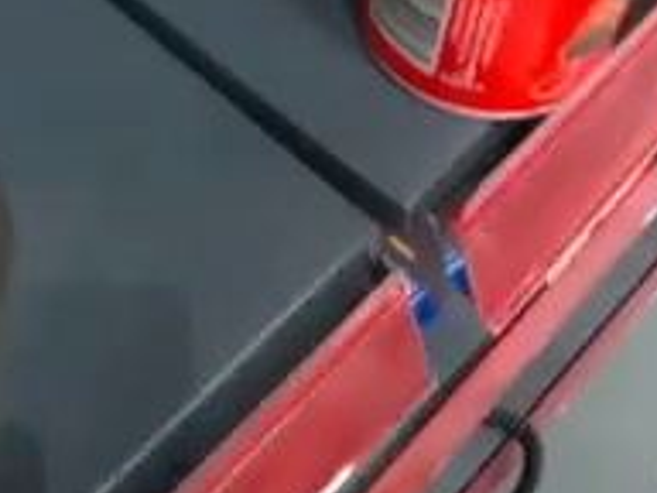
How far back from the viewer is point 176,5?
0.960 feet

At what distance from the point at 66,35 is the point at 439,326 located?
4.67 inches

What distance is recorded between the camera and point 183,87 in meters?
0.282

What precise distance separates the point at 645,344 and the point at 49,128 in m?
1.115

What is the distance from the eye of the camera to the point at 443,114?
0.281 metres

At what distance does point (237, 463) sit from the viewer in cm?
24.4

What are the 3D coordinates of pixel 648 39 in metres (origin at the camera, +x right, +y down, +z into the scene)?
(0.086, -0.055, 0.302)

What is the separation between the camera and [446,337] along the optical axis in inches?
11.31

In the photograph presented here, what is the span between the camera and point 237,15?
0.292 meters

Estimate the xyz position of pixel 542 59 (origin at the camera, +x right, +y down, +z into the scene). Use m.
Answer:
(0.050, -0.043, 0.264)

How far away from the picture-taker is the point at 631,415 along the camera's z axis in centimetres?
125.4

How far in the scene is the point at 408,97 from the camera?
0.928 ft

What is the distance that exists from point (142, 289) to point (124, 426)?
32mm

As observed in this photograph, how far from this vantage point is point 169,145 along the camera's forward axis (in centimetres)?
27.4

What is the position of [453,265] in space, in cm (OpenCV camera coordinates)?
(3.0, 0.5, 27.8)

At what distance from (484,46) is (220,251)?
7.7 centimetres
